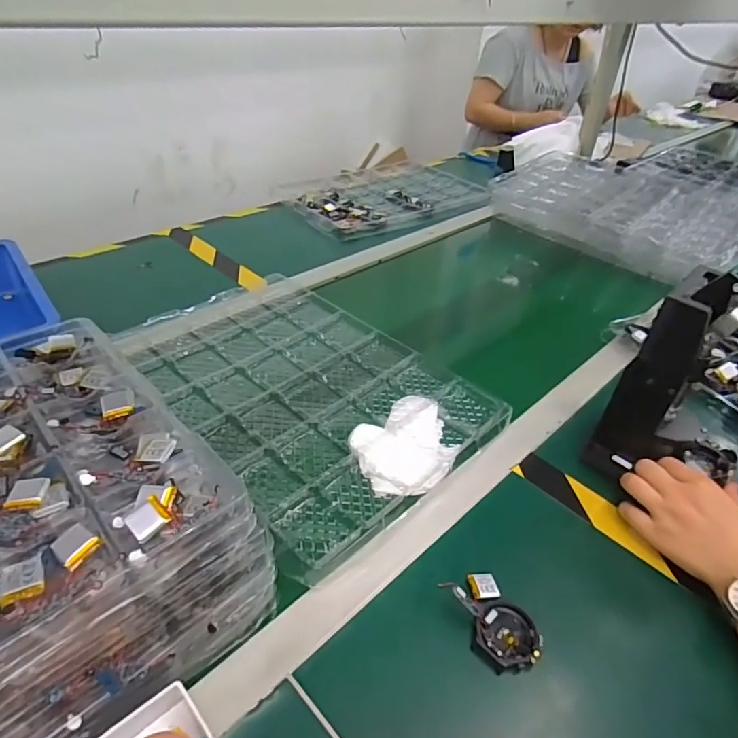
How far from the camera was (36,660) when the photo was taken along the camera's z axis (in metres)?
0.26

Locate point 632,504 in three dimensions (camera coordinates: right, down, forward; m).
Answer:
(0.253, 0.130, 0.485)

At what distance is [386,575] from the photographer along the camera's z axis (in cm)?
43.7

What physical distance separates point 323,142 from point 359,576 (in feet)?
7.37

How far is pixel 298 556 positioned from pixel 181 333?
388mm

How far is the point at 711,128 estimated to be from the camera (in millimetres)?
2079

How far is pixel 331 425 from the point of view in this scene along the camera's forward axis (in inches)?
22.17

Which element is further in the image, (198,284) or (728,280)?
(198,284)

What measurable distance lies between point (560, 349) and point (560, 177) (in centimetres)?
38.4

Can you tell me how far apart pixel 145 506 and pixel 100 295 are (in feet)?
1.82

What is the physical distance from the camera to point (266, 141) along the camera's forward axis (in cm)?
212.8

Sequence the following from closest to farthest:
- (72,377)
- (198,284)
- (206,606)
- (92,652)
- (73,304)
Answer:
(92,652), (206,606), (72,377), (73,304), (198,284)

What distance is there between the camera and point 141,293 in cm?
77.9

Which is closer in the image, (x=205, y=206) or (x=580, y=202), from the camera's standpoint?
(x=580, y=202)

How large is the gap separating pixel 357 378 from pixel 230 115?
68.80 inches

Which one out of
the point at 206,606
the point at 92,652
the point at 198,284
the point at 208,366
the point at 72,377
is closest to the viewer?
the point at 92,652

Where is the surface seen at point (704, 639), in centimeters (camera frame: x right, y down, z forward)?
(27.1, 21.9, 40.8)

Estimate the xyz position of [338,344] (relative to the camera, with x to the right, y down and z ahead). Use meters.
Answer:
(-0.042, -0.034, 0.681)

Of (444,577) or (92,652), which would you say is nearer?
(92,652)

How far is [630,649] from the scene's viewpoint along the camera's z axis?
1.326 feet

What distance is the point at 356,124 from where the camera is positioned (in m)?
2.36

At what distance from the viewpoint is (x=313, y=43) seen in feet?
6.74

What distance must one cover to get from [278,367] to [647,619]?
1.515ft
